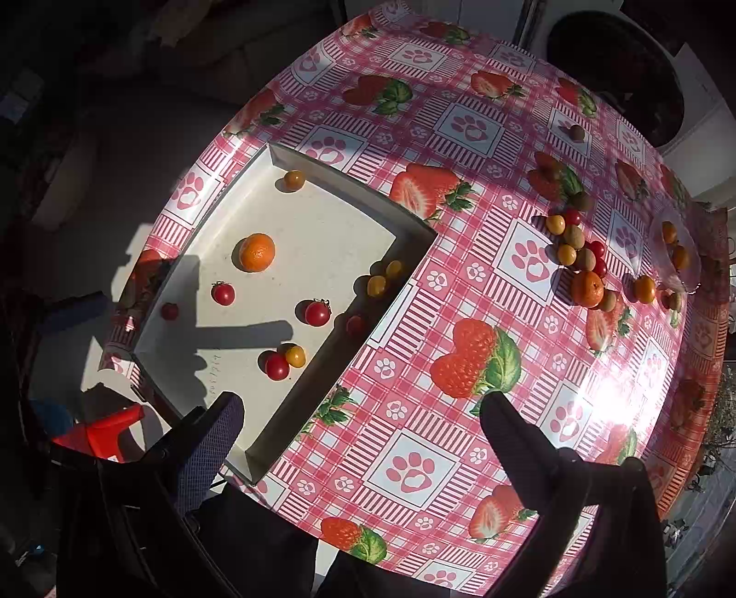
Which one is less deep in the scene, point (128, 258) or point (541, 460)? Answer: point (541, 460)
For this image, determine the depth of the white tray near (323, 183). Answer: 276 millimetres
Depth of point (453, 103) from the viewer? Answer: 278 millimetres
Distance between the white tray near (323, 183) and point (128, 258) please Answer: 1208 millimetres
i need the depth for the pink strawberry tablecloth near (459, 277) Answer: 258 millimetres
